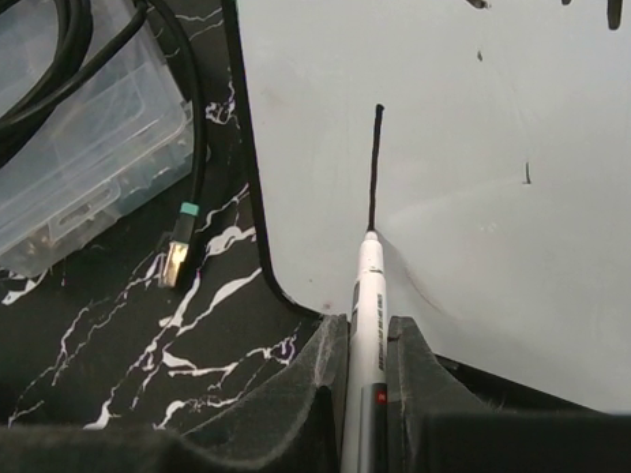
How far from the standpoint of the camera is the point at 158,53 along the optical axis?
0.343m

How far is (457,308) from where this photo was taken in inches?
7.86

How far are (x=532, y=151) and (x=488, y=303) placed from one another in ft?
0.183

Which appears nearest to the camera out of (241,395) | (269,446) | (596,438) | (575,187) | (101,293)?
(596,438)

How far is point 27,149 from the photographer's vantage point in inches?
13.19

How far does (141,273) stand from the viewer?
32.8 centimetres

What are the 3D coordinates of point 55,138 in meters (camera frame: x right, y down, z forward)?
(-0.134, -0.051, 0.332)

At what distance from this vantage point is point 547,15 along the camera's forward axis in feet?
0.468

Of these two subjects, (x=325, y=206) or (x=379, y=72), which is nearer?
(x=379, y=72)

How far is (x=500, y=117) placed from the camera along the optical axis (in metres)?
0.161

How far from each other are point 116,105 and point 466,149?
0.709 ft

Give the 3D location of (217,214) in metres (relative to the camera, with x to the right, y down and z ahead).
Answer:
(-0.050, -0.011, 0.325)

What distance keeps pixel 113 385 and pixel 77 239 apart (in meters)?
0.089

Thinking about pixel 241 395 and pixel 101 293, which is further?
pixel 101 293

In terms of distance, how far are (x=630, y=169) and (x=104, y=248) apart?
284 millimetres

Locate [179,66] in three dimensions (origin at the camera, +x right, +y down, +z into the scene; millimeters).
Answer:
(-81, -104, 382)

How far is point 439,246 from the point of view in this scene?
7.60 inches

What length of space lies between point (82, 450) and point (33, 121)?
32.0cm

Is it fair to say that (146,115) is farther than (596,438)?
Yes

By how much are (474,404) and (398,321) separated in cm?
5.1

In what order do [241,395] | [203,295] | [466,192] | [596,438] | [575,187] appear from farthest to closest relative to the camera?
[203,295], [241,395], [466,192], [575,187], [596,438]

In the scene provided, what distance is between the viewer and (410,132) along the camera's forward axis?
0.181 m

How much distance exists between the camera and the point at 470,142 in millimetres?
170
